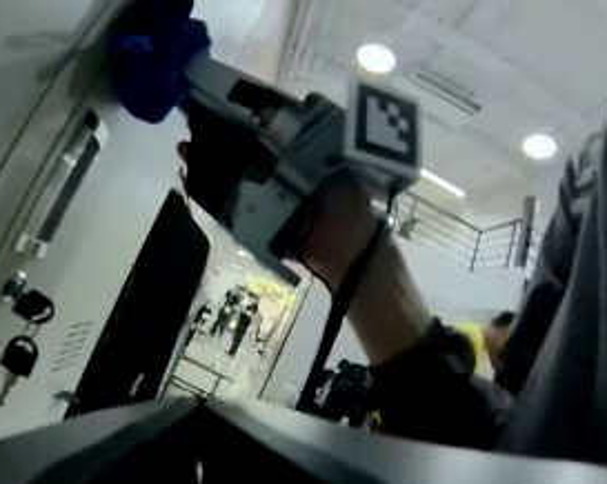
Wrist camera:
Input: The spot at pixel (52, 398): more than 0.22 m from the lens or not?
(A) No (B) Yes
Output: B
